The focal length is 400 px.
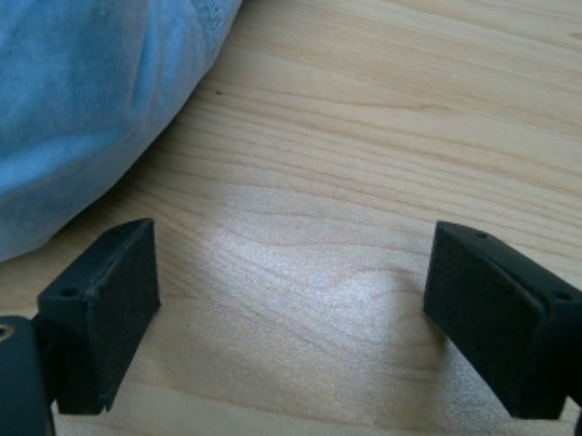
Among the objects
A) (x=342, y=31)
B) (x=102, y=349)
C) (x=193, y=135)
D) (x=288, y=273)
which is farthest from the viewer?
(x=342, y=31)

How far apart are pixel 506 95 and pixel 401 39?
0.151 feet

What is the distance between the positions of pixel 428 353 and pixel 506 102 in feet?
0.327

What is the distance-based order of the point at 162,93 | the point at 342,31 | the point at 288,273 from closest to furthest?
the point at 162,93 < the point at 288,273 < the point at 342,31

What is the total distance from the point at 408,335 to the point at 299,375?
0.030 metres

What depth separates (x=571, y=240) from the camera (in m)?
0.122

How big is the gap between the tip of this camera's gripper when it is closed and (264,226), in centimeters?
0.9

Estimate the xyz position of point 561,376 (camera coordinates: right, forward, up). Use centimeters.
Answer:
(4.2, 6.5, -2.5)

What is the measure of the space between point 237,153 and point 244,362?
0.065 meters

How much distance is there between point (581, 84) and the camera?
15.8 cm

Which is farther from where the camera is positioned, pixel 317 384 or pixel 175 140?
pixel 175 140

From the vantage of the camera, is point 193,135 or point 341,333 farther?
point 193,135

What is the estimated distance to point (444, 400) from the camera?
0.096 m

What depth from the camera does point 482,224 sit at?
12.2cm

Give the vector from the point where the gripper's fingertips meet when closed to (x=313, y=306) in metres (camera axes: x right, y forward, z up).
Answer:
(0.007, -0.008, -0.017)

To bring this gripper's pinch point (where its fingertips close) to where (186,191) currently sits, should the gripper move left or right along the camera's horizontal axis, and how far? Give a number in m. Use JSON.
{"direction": "left", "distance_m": 0.031}

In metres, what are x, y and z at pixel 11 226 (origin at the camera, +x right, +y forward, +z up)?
(-0.058, 0.077, -0.002)

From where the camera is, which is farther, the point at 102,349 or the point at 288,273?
the point at 288,273

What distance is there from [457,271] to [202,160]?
81 millimetres

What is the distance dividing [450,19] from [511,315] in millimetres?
149

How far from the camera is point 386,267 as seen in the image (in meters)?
0.112

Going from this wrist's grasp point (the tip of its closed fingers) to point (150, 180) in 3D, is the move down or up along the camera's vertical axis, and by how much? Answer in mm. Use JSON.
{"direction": "up", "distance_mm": 18}

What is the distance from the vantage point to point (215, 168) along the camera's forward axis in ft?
0.408

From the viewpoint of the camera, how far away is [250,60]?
151 millimetres

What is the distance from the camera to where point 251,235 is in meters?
0.114

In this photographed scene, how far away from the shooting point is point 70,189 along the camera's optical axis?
80 mm

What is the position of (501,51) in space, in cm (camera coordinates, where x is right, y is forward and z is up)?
(8.3, 16.5, 6.7)
